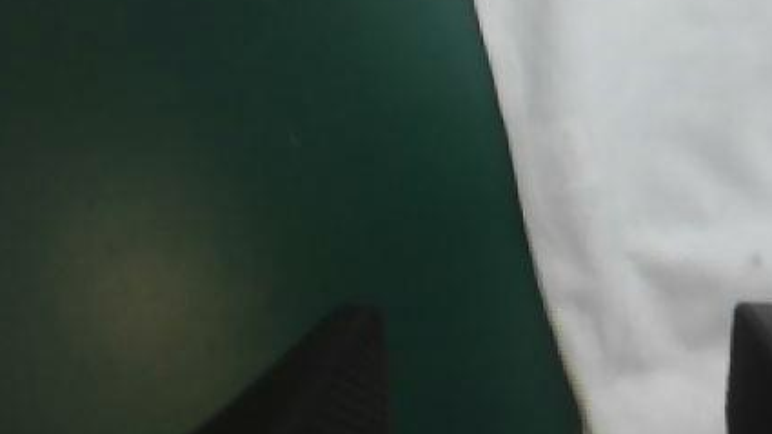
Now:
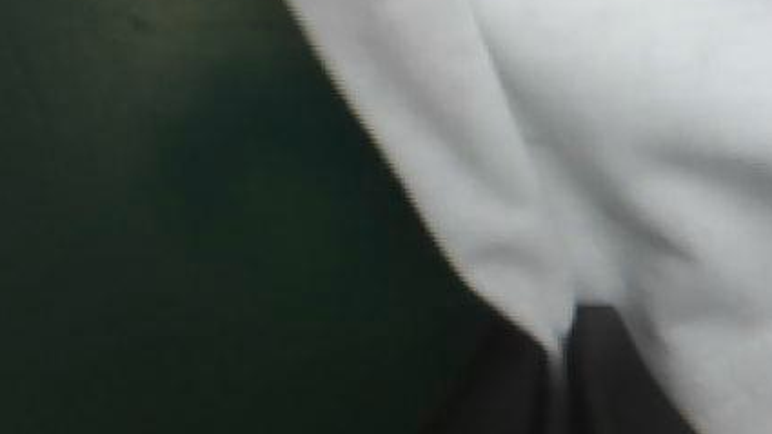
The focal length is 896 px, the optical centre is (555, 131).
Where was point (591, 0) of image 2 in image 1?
[705, 187]
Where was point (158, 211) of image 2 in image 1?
[516, 273]
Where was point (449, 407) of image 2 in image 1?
on the gripper
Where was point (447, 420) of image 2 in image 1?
on the gripper
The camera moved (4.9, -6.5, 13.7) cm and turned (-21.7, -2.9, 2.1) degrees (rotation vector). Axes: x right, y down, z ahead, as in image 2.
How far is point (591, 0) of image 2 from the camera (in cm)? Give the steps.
Match in image 1: (705, 187)
Lens distortion: small
With the camera's turn undone = (705, 187) rotated by (21.7, 2.9, -2.1) degrees = (757, -170)
Shift in y = -170 − 0 = -170 px
Pixels from centre = -170 − 131 = -301 px
Depth = (focal length × move down − pixels from centre × move ahead) ÷ shift = (896 × (-6.5) − (-301) × 13.7) ÷ (-170) = (-5824 − (-4123.7)) ÷ (-170) = -1700.3 ÷ (-170) = 10.0 cm
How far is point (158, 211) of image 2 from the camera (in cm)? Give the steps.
Match in image 1: (516, 273)
Lens distortion: small
With the camera's turn undone = (516, 273) rotated by (21.7, 2.9, -2.1) degrees = (561, -70)
Shift in x = 561 − 158 = 403 px
Pixels from centre = 561 − 555 = 6 px
Depth = (focal length × move right − pixels from centre × move ahead) ÷ shift = (896 × 4.9 − 6 × 13.7) ÷ 403 = (4390.4 − 82.2) ÷ 403 = 4308.2 ÷ 403 = 10.7 cm
